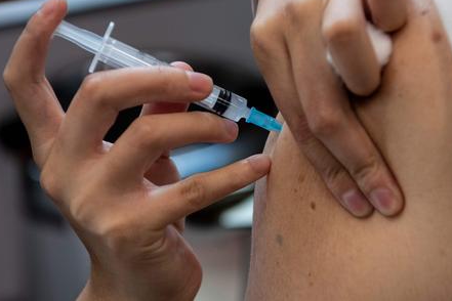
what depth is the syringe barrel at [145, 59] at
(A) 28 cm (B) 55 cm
B
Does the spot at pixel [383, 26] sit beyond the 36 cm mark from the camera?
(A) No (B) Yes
B
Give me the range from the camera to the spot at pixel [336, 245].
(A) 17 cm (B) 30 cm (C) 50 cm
C
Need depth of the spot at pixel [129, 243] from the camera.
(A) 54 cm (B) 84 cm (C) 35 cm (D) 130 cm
A
